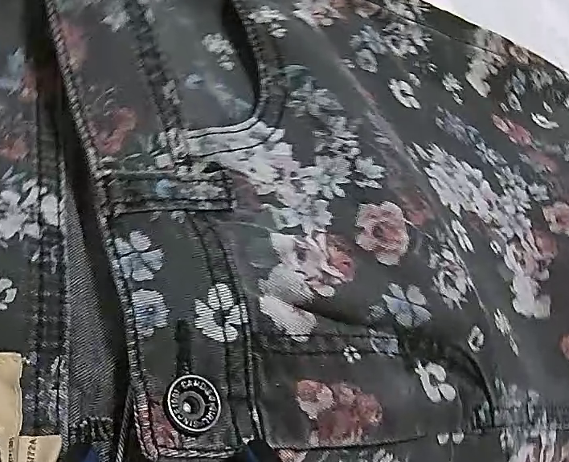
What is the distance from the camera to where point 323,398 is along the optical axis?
159 millimetres

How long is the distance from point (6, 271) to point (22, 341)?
0.77 inches

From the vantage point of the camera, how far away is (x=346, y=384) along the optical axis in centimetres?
16.6

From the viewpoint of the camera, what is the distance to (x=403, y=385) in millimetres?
178

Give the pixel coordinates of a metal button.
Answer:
(191,404)

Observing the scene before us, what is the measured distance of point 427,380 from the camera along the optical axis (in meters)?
0.18

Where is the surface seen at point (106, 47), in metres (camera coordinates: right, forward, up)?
(-0.055, 0.180, 0.061)

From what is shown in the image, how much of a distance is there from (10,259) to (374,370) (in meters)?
0.11

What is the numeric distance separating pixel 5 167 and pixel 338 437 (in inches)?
4.78

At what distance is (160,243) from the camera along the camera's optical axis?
0.16 metres

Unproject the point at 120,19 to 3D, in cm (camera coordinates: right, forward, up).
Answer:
(-5.2, 18.8, 7.3)

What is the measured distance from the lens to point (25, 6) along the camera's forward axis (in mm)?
185

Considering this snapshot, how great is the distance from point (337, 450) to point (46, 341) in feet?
0.27

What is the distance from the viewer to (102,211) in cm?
15.4

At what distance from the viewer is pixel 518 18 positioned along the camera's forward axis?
46.3 centimetres
